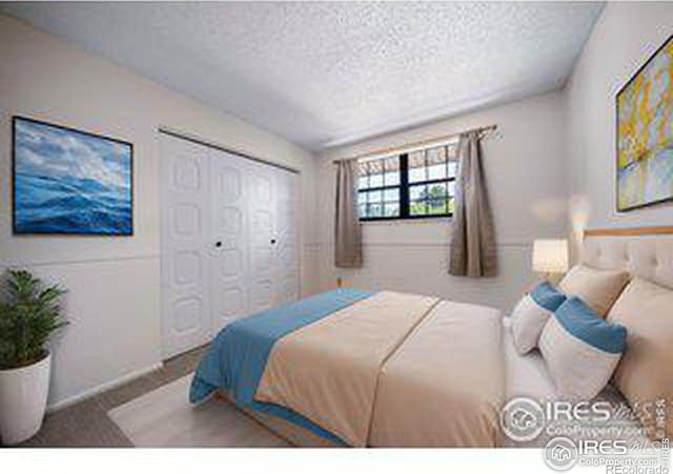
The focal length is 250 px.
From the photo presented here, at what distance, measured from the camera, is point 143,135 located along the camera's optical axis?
224 centimetres

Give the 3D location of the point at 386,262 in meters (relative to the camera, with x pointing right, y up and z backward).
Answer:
(0.70, -0.36, -3.59)

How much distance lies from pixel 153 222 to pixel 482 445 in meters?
2.72

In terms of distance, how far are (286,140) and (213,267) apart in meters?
2.08

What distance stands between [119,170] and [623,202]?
3468 mm

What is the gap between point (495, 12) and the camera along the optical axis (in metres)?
1.61

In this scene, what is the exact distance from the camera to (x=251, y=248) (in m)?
3.36

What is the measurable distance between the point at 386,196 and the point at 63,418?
12.0ft

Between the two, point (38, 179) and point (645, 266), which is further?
point (38, 179)

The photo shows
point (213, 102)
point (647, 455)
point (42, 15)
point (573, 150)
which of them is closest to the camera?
point (647, 455)

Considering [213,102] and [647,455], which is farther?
[213,102]

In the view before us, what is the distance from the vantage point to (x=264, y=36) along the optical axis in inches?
69.5

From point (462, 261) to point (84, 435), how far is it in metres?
3.37

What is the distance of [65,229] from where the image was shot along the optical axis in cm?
179

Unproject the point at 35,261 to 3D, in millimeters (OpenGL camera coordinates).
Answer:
(-1983, -159, -1678)

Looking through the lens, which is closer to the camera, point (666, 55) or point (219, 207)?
point (666, 55)

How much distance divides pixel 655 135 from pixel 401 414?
168cm

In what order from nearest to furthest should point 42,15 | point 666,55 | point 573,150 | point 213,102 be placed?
1. point 666,55
2. point 42,15
3. point 573,150
4. point 213,102

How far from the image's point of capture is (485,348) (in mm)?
1278

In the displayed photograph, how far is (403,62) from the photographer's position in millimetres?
2061

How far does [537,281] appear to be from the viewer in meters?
2.65

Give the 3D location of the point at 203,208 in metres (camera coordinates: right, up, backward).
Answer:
(-1.46, 0.31, -2.79)

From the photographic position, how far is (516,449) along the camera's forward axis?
85cm
